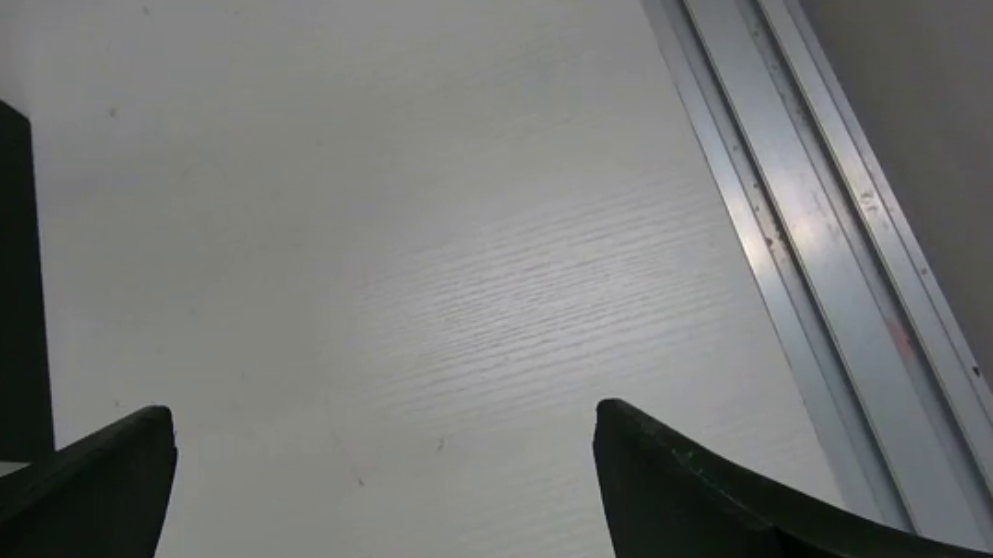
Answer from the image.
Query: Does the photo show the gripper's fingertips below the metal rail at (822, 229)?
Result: yes
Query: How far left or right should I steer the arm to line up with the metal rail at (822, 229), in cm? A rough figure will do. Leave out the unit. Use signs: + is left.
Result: -18
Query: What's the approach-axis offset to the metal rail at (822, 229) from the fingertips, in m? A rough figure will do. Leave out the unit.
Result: 0.14
